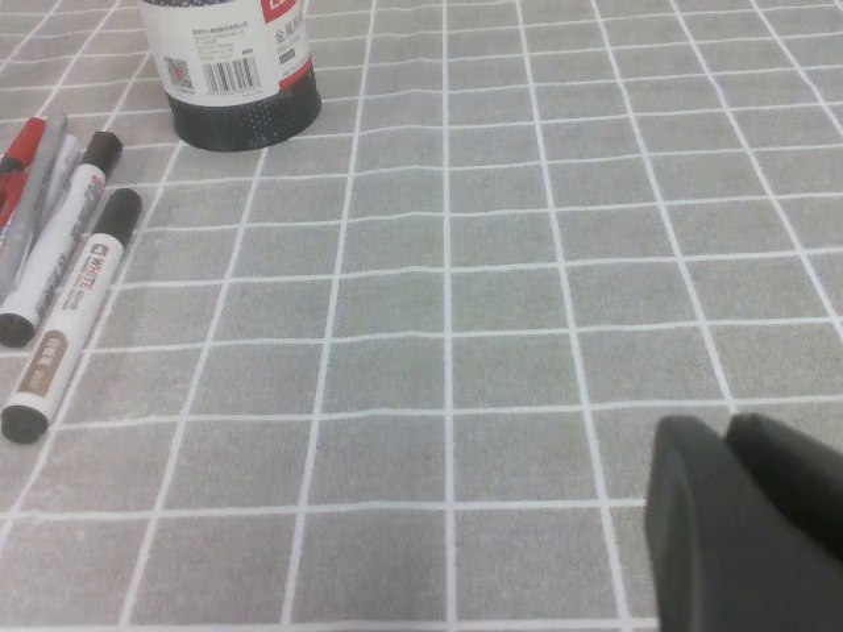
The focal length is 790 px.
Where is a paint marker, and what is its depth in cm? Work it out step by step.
Pixel: (30, 408)
Edges: (55, 307), (93, 326)
Size in pixels = sqrt((93 - 55)^2 + (326 - 307)^2) = 42 px
Actual size ≈ 1.6 cm
Depth = focal length * actual size / size in pixels = 790 * 1.6 / 42 = 30.1 cm
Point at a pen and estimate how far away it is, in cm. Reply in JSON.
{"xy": [24, 223], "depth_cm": 36.5}
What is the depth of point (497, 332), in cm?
31.0
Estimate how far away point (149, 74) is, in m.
0.507
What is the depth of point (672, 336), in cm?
30.0
